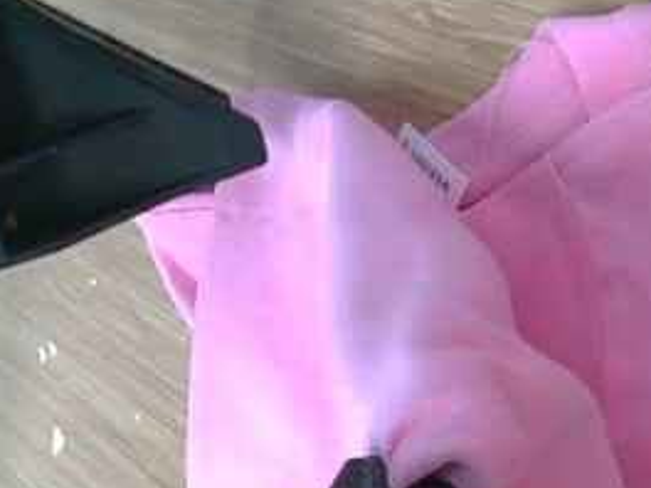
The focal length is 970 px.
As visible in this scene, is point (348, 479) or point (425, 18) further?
point (425, 18)

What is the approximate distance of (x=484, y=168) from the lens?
0.832 ft

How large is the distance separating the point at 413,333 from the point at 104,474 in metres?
0.299

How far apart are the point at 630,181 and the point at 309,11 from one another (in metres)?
0.128

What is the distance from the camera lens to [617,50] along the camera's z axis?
227mm

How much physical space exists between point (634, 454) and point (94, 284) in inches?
10.23

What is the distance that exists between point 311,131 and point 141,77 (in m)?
0.049

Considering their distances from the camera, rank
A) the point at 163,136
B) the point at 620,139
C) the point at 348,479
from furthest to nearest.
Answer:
the point at 163,136 > the point at 620,139 > the point at 348,479

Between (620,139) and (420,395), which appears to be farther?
(620,139)

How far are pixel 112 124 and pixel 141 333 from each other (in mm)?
158

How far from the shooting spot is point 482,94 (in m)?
0.266

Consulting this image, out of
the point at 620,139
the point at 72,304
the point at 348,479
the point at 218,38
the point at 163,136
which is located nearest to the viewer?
the point at 348,479

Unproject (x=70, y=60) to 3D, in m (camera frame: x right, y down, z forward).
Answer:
(-0.061, -0.043, 0.245)

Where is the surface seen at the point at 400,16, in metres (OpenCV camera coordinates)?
(0.022, -0.064, 0.284)

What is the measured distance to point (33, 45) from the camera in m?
0.240

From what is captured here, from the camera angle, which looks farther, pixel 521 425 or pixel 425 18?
pixel 425 18

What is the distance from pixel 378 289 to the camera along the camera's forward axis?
19.4 cm

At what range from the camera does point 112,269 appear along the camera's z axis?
404mm

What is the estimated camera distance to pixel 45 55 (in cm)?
24.2

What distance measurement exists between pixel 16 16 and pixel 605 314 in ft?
0.505

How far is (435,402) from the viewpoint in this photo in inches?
5.43

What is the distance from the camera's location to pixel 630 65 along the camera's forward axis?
225 mm

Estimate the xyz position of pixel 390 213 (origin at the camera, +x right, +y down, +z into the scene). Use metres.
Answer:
(0.015, -0.007, 0.225)
